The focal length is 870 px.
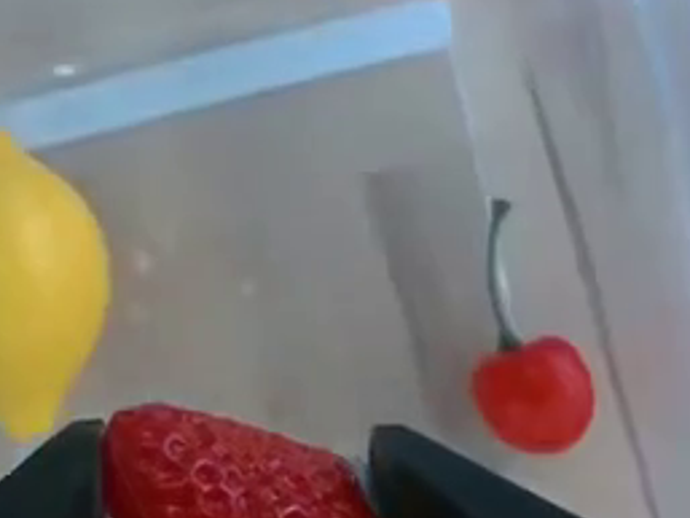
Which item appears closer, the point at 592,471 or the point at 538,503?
the point at 538,503

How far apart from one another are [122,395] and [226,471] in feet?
0.374

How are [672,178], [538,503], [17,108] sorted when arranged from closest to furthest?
[538,503]
[17,108]
[672,178]

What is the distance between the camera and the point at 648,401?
0.217m

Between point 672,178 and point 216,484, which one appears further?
point 672,178

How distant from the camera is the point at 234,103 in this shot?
205 mm

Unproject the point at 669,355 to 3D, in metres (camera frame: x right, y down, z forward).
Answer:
(0.073, 0.023, 0.218)

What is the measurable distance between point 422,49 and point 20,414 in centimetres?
12.2

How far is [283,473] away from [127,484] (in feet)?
0.056

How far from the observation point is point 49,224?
16.3 centimetres

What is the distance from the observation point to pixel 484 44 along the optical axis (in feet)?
0.701

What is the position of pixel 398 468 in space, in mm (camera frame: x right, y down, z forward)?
(6, 23, 97)

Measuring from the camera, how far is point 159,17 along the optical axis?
0.203 m

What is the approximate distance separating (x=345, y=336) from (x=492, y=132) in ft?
0.190

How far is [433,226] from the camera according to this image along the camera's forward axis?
210mm

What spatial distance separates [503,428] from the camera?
0.194m

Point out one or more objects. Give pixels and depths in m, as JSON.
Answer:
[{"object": "red cherry", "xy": [535, 390], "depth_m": 0.189}, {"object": "yellow lemon", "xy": [4, 272], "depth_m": 0.156}]

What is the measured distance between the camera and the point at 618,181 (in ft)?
0.713
